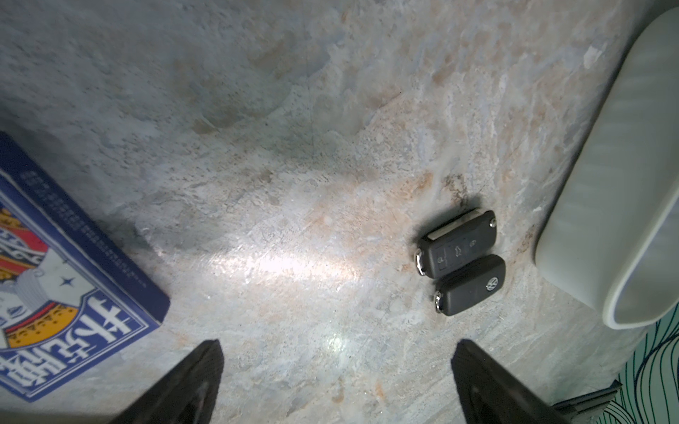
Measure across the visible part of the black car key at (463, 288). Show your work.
Real size: about 6.7 cm
Opposite edges: (435, 304), (505, 266)
Size in the image = sqrt((505 - 435)^2 + (304 - 266)^2) = 80 px
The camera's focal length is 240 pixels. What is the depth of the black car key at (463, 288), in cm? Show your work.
Distance = focal length * real size / size in the image = 240 * 6.7 / 80 = 20.1 cm
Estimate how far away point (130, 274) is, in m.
0.108
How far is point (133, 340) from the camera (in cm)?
10.8
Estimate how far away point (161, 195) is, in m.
0.110
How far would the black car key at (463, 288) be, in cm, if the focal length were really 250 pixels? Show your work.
Distance = focal length * real size / size in the image = 250 * 6.7 / 80 = 20.9 cm
